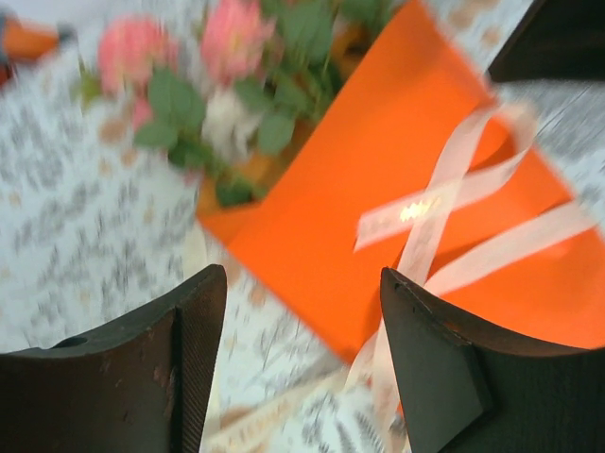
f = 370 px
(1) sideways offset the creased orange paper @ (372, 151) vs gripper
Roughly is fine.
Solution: From here, 0.06m to the right.
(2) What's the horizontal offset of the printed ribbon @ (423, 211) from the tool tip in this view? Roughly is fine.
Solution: Should be 0.10m to the right.
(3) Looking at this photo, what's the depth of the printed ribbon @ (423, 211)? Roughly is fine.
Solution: Close to 0.31m.
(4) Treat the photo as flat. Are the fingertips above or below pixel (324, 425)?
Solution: The fingertips appear above pixel (324, 425) in the photo.
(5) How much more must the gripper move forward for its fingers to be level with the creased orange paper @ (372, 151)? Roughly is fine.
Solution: Approximately 0.17m.
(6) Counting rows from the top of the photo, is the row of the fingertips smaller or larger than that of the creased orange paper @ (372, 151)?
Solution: The row number is larger for the fingertips.
